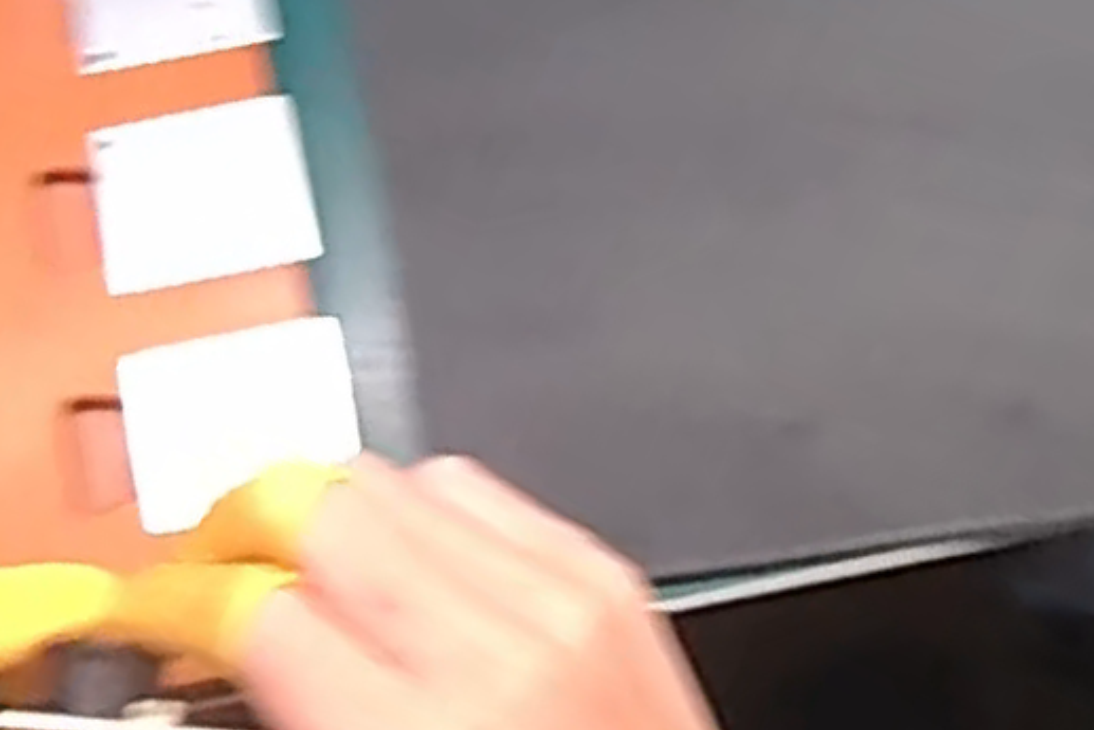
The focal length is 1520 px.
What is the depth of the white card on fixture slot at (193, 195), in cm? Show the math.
Endpoints: (95, 212), (308, 172)
True size ≈ 5.4 cm
Size in the image = √((308 − 95)² + (212 − 172)²) = 217 px
Distance = focal length × true size ÷ size in the image = 1520 × 5.4 ÷ 217 = 37.8 cm
